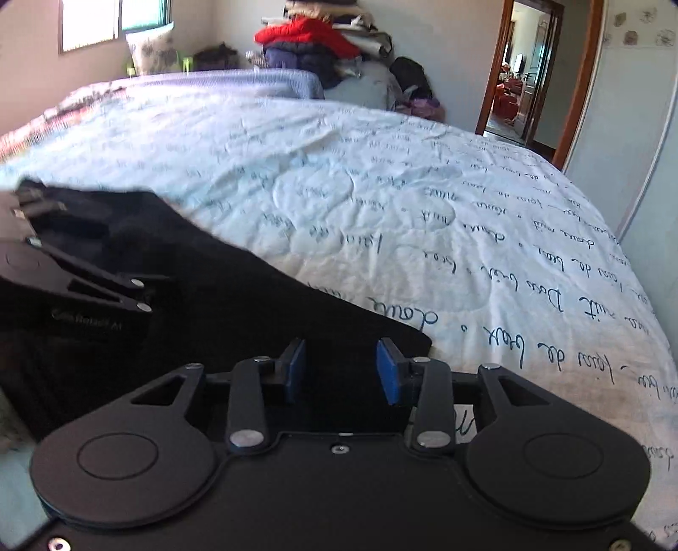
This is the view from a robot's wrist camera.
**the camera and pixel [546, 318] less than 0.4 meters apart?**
Yes.

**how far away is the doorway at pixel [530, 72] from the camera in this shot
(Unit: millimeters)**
3074 millimeters.

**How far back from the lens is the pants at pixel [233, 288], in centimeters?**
18.1 centimeters.

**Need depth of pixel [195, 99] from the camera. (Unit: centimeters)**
69.1 centimeters.

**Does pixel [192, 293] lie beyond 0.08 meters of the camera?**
Yes.

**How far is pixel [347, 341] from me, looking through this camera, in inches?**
5.9 inches.

